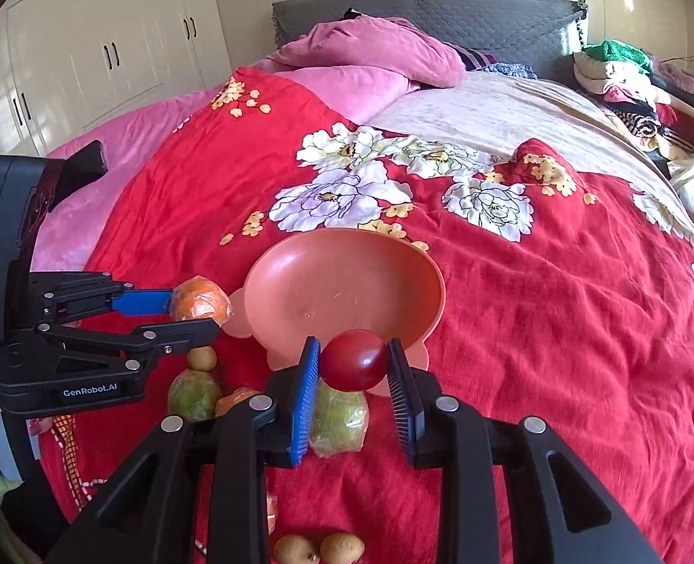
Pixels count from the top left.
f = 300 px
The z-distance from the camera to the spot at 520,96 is 72.2 cm.
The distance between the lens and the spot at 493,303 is 21.2 cm.
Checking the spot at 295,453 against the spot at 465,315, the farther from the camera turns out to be the spot at 465,315.
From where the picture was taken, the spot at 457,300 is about 22.0 cm away.
